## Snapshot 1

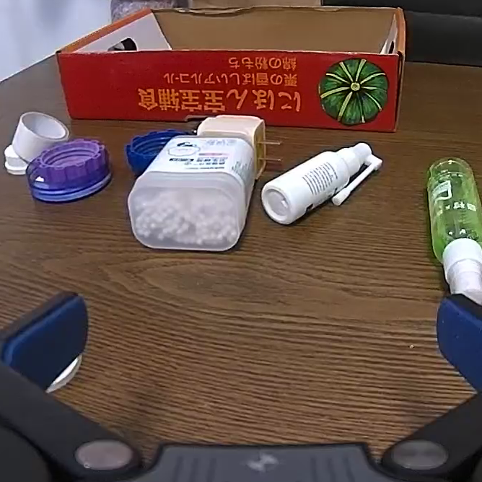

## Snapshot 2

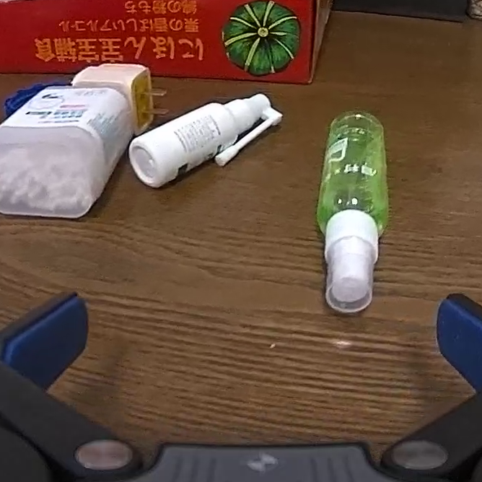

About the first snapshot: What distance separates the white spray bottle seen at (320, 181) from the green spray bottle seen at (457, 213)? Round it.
About 4 inches.
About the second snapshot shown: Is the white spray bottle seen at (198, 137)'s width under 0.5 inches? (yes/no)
no
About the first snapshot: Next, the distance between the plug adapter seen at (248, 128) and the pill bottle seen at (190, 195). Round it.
Roughly 4 inches.
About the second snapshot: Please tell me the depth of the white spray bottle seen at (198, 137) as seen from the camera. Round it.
It's roughly 11 inches from the lens.
